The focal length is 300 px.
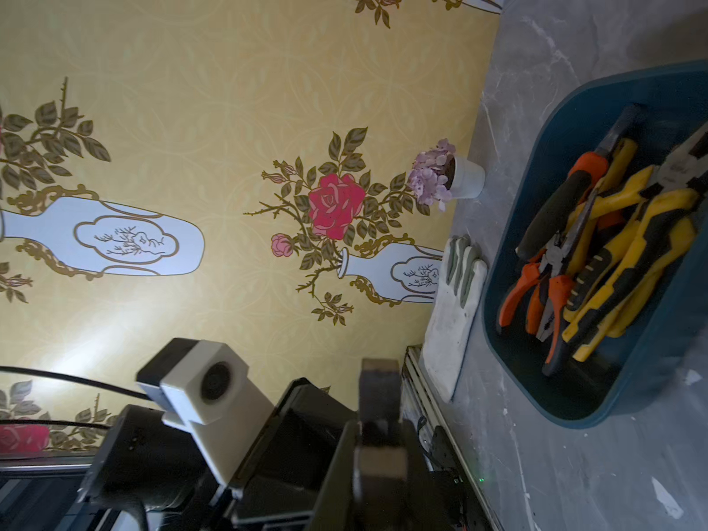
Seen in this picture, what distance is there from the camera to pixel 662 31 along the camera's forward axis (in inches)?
9.33

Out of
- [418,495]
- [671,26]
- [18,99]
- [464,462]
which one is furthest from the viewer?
[18,99]

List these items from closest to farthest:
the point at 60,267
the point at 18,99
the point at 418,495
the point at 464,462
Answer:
1. the point at 418,495
2. the point at 464,462
3. the point at 18,99
4. the point at 60,267

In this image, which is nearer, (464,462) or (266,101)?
(464,462)

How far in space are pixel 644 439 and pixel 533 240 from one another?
16.7 cm

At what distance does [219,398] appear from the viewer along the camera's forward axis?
14.9 cm

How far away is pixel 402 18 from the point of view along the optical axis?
50.4cm

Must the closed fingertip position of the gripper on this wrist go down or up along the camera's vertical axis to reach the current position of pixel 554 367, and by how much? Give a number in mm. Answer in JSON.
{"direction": "down", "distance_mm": 31}

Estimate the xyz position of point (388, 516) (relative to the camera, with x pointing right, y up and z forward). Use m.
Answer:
(0.008, -0.050, 0.064)

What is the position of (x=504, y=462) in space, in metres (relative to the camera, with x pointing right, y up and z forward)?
(0.191, -0.233, 0.367)

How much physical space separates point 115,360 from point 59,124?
416mm

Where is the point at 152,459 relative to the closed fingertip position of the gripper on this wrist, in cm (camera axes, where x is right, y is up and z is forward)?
(-13.1, -6.1, 9.7)

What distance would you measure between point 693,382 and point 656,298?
0.06 metres

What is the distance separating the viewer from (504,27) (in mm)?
473

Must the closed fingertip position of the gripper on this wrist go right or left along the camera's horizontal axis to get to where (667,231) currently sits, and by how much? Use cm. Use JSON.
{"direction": "right", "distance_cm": 19.8}

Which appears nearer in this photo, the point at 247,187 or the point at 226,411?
the point at 226,411

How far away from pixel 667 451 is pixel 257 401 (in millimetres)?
291

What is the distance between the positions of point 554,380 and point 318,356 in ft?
1.73

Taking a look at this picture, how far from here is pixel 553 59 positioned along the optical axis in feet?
1.18

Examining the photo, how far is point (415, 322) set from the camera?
2.266 feet

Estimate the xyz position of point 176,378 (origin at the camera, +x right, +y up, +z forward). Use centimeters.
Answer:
(-7.8, -4.7, 13.7)

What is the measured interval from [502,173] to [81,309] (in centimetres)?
79.0

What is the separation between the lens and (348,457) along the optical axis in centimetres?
7.7

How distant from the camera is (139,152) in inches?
21.07

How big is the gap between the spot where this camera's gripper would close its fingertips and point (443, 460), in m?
0.48

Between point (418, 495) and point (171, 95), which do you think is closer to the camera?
point (418, 495)

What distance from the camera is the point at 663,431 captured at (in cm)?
20.6
